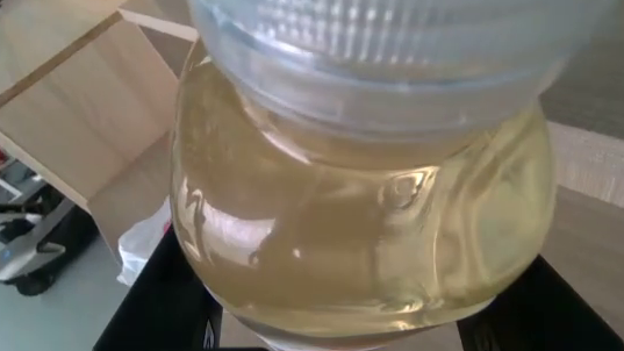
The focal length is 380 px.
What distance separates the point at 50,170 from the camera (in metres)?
0.740

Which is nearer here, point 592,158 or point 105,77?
point 592,158

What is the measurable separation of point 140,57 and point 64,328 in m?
1.364

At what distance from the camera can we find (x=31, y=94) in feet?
2.225

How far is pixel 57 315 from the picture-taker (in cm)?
159.6

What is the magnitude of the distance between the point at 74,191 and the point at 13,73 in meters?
0.251

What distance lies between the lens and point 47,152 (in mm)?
727

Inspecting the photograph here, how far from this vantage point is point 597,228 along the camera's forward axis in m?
0.408

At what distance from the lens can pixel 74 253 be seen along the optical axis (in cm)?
183.6

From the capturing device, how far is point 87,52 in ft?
2.334

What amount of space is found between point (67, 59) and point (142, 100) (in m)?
0.157

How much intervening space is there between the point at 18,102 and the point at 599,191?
0.884m

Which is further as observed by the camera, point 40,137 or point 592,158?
point 40,137

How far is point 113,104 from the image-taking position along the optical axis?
0.774 metres

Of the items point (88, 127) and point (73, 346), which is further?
point (73, 346)

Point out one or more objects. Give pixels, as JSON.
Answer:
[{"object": "bottle", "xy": [374, 199]}]

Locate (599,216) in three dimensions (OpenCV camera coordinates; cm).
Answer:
(30.4, 4.4, 41.3)

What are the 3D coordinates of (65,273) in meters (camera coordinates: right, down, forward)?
(-1.202, 0.479, 1.771)
